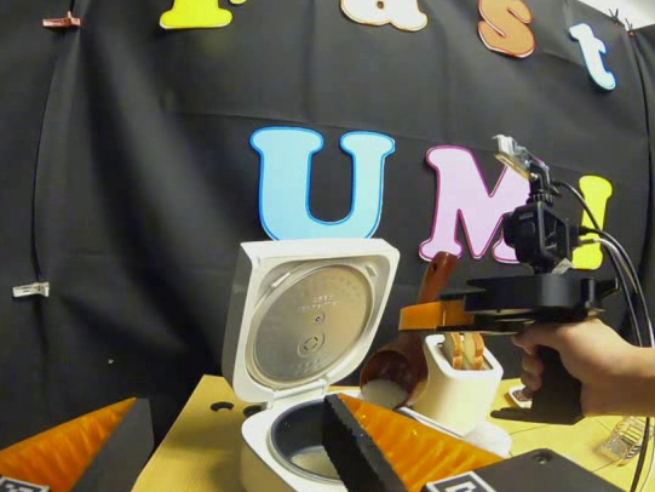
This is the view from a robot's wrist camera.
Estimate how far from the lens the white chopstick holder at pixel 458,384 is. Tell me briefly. The range from the camera to the white chopstick holder at pixel 458,384 is 24.0 inches.
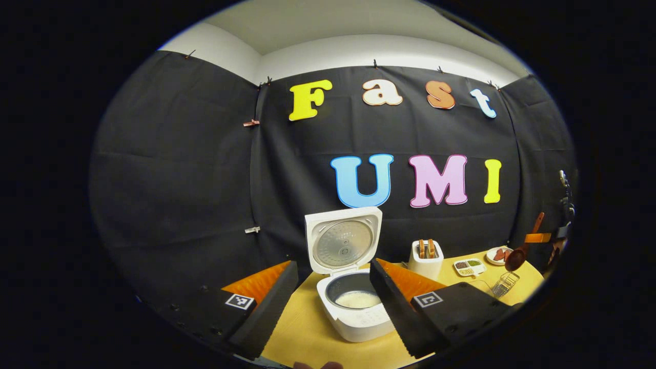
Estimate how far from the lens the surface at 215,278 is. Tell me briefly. The range from the camera to the surface at 215,278 is 22.2 inches.
